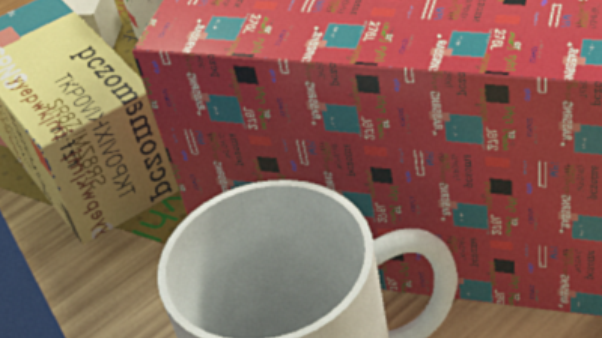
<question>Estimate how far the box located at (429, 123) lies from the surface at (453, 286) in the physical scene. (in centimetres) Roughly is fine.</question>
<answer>8</answer>
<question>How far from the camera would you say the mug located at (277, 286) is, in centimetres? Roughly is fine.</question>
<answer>52</answer>
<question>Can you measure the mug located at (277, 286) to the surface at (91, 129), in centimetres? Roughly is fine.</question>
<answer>14</answer>
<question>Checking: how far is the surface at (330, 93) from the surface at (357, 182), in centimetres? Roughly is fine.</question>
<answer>5</answer>
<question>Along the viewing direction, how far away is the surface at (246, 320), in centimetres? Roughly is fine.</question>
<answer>52</answer>
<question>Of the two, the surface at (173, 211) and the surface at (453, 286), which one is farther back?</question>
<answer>surface at (173, 211)</answer>
